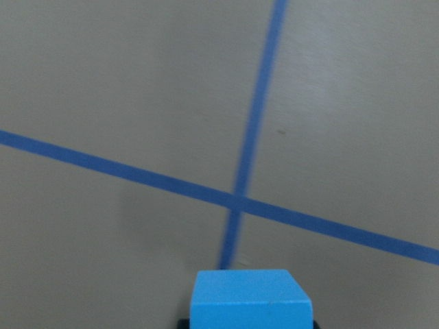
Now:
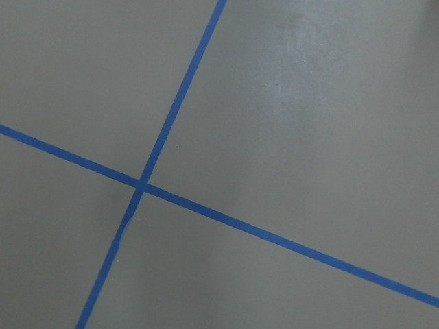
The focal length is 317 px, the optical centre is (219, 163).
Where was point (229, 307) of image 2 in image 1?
out of view
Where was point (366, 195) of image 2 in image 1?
out of view
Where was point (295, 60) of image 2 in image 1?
out of view
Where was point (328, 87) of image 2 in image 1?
out of view
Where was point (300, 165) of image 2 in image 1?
out of view
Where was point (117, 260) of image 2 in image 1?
out of view
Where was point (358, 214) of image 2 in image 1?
out of view
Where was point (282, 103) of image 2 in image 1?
out of view
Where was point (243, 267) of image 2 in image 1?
out of view
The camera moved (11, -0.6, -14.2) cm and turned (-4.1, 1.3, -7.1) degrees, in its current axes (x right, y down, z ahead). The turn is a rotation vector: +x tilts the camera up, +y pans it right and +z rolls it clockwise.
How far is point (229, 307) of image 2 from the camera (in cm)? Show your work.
Same point in image 1: out of view, so can't triangulate
Estimated depth: about 35.5 cm
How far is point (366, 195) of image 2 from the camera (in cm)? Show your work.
Same point in image 1: out of view, so can't triangulate
Estimated depth: about 36.6 cm
